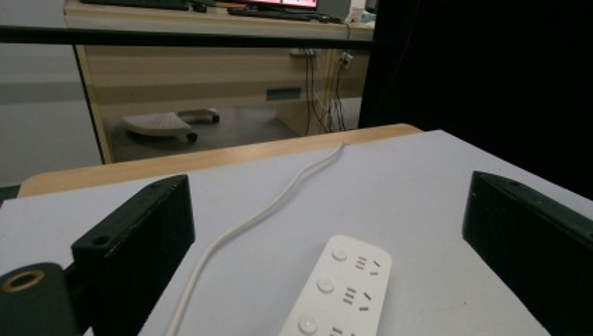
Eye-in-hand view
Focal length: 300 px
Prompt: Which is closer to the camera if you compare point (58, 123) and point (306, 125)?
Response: point (58, 123)

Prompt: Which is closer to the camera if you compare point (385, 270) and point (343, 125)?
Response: point (385, 270)

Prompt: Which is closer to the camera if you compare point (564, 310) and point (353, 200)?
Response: point (564, 310)

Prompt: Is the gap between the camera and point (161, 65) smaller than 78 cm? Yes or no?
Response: no

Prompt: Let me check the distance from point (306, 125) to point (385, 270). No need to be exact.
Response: 157 cm

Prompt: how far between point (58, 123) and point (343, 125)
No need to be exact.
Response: 141 cm

